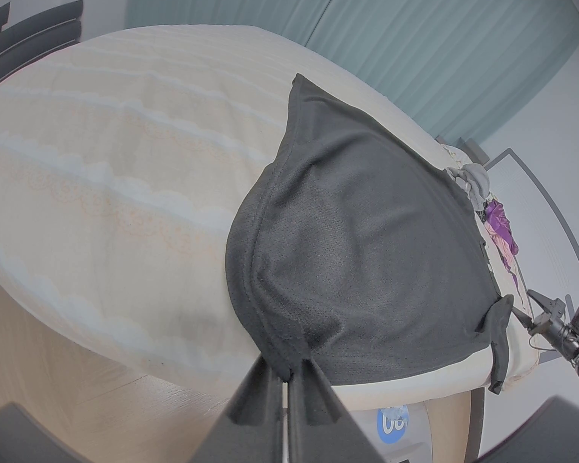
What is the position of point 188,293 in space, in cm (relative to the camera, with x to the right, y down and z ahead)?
(-5.1, 3.0, 8.9)

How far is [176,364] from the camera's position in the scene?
7.6 centimetres

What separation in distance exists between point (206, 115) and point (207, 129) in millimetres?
25

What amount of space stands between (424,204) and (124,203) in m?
0.328

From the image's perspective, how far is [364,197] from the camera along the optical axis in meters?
0.190

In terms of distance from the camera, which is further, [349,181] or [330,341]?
[349,181]

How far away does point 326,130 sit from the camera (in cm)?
22.9

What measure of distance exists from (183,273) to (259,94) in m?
0.248

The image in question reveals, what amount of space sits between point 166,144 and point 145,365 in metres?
0.145

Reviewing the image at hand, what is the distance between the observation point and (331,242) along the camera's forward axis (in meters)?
0.140

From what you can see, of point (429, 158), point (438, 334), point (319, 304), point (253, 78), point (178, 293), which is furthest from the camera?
point (429, 158)

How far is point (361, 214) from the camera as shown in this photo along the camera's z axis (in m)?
0.173

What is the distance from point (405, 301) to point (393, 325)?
2.8 cm

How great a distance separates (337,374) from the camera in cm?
9.8

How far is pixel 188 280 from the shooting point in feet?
0.301

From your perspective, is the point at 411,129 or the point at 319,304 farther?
the point at 411,129

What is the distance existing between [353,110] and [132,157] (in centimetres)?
33.1

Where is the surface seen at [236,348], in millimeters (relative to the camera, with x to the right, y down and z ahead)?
(-27, 58, 86)

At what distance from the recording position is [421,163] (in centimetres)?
33.3

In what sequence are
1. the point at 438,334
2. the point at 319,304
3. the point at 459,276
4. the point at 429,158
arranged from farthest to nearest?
the point at 429,158 > the point at 459,276 > the point at 438,334 > the point at 319,304

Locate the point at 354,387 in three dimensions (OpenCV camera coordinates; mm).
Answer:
(44, 101, 102)

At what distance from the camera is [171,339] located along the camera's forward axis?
7.7 cm

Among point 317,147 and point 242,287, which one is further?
point 317,147
